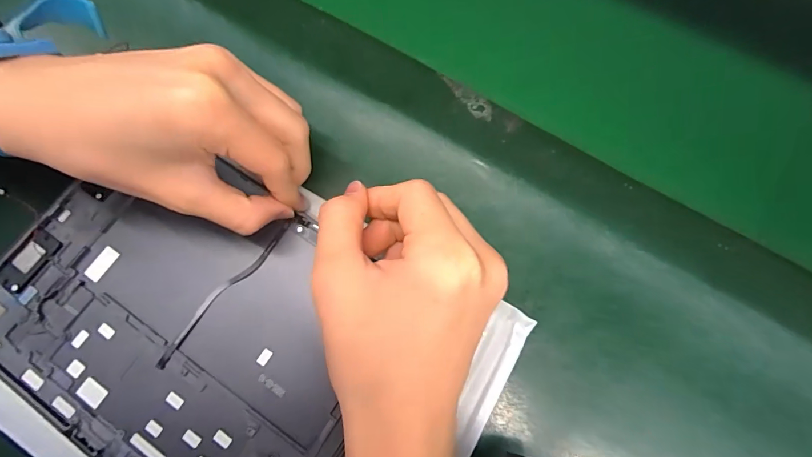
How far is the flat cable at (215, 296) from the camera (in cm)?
24.1
